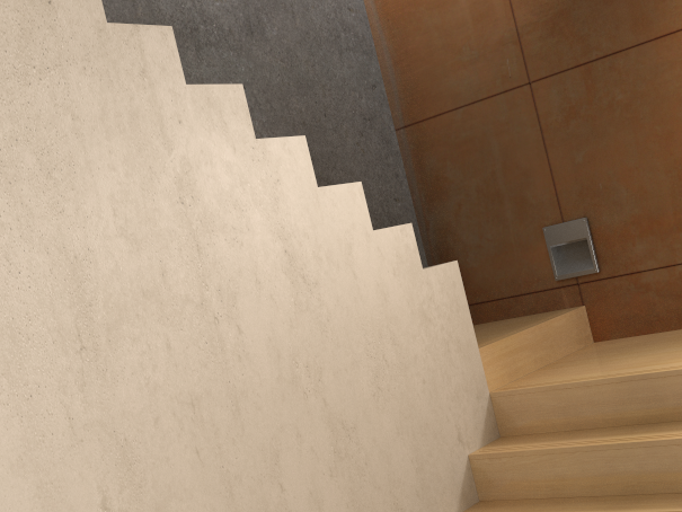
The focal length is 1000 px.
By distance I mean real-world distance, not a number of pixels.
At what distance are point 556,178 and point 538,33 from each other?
0.68 metres

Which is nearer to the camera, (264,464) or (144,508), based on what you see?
(144,508)

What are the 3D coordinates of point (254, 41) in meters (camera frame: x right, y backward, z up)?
(-0.39, -4.54, 0.97)

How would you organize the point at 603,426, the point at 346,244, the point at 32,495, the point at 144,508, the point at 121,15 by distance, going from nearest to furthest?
the point at 32,495, the point at 144,508, the point at 346,244, the point at 603,426, the point at 121,15

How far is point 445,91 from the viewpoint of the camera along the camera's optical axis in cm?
506

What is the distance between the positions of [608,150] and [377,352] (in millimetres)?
1757

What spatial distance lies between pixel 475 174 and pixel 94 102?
266 cm

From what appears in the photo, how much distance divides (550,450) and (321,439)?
2.96 ft

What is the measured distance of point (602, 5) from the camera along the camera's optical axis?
453 centimetres

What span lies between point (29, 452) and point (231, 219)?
3.27 feet

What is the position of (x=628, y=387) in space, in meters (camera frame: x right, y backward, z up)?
(1.03, -3.62, -0.47)

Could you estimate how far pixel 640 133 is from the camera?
4.50 meters

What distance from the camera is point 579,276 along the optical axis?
476 cm

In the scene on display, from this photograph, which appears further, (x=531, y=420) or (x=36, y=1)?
(x=531, y=420)

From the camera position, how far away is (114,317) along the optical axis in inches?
103

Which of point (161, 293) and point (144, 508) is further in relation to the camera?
point (161, 293)

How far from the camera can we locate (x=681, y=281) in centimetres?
447

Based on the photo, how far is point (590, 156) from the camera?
465 centimetres

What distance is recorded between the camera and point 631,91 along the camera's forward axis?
177 inches

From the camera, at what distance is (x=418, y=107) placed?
17.0ft

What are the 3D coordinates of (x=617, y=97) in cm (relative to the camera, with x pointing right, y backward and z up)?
(122, -454, 70)

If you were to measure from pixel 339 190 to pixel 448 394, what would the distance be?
0.89 meters

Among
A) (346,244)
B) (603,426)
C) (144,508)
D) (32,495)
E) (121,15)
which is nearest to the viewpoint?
(32,495)
